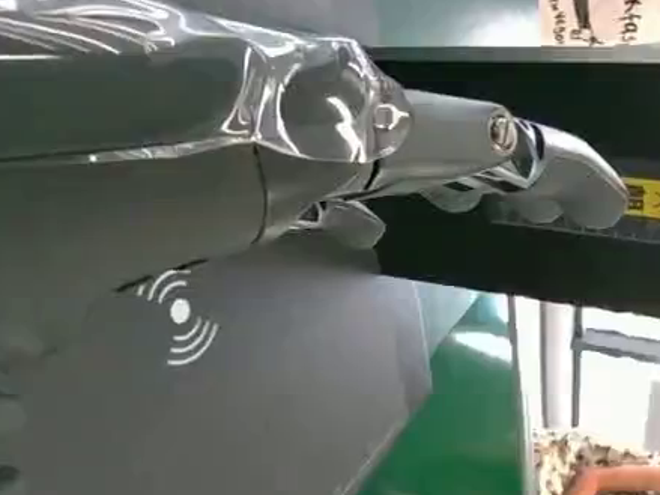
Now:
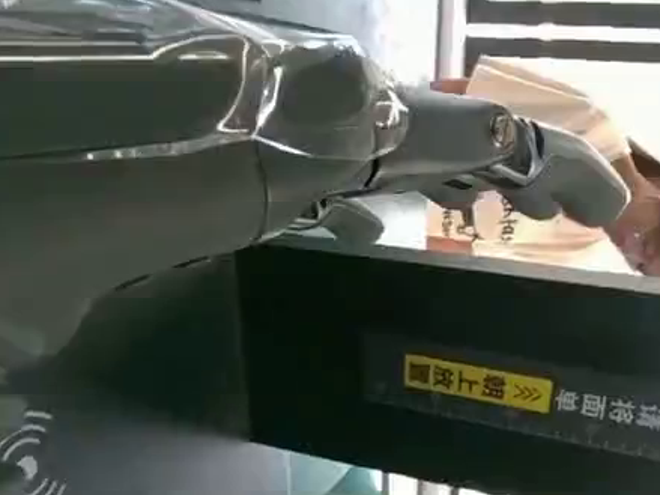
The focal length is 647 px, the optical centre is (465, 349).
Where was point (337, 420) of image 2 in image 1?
[464, 247]
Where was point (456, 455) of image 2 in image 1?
[592, 274]
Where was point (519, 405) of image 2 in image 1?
out of view
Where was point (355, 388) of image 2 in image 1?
[481, 212]
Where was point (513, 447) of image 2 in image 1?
[654, 262]
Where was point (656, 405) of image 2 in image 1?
out of view
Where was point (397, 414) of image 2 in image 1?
[527, 236]
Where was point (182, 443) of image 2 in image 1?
[317, 279]
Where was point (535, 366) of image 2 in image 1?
out of view
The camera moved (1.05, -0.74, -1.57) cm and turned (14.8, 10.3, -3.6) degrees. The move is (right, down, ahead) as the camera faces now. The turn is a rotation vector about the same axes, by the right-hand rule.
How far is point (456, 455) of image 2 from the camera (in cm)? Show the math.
Match in image 1: (592, 274)
Lens distortion: small
Without the rotation = (592, 274) rotated by (-14.8, -10.3, 3.6) degrees = (473, 447)
Disparity in x = 473 - 456 = 17 px
Pixels from centre = 473 - 465 = 8 px
Depth = (focal length * move right - pixels from centre * move ahead) / disparity = (647 * 1.05 - 8 * (-1.57)) / 17 = (679.35 - (-12.56)) / 17 = 691.91 / 17 = 40.7 cm
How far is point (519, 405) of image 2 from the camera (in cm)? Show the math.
Match in image 1: out of view, so can't triangulate
Depth by eye ≈ 37.9 cm
